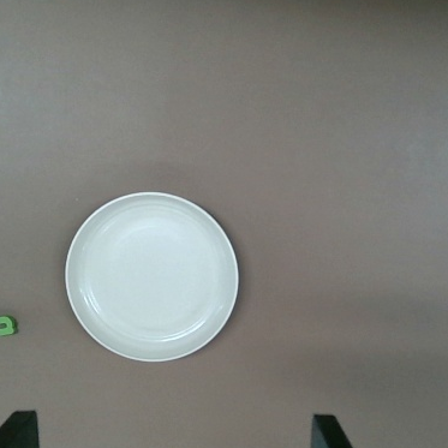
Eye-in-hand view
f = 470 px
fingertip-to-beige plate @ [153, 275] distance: 39.5 cm
